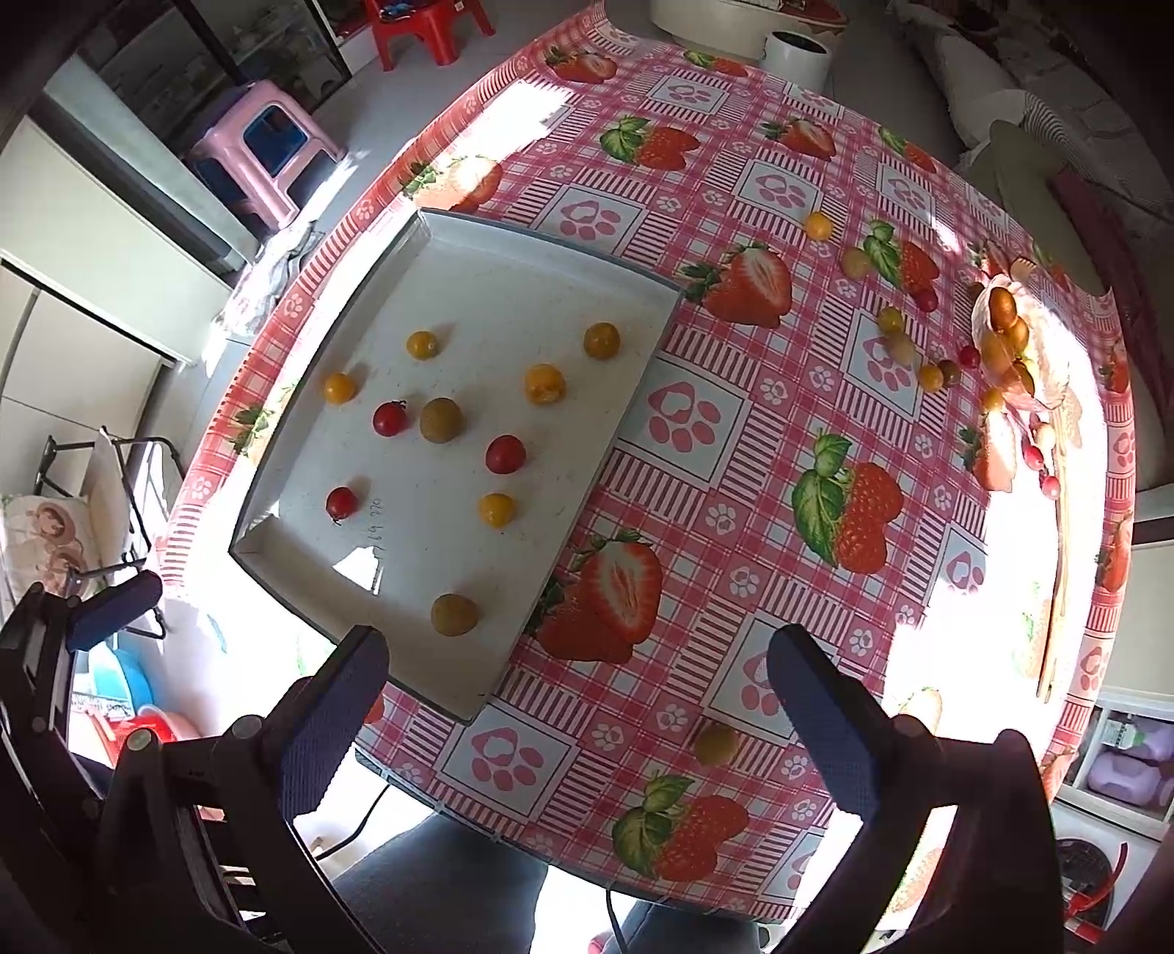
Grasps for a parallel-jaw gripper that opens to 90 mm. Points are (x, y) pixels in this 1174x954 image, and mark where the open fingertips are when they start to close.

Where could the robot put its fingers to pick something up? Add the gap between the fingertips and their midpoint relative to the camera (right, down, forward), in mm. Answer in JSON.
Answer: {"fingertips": [[340, 536], [354, 475]], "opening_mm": 42, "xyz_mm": [-151, 3, 273]}

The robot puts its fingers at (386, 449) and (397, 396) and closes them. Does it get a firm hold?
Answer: Yes

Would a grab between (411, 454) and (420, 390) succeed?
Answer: No

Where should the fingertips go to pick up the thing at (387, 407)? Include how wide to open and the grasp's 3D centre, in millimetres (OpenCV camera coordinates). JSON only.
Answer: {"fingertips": [[376, 452], [417, 393]], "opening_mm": 47, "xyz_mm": [-118, -51, 278]}

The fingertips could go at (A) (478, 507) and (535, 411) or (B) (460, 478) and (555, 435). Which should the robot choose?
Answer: B

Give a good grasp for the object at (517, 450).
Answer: [[480, 484], [536, 434]]

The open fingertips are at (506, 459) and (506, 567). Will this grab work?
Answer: No

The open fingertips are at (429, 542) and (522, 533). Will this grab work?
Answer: No

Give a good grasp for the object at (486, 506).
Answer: [[472, 503], [526, 523]]

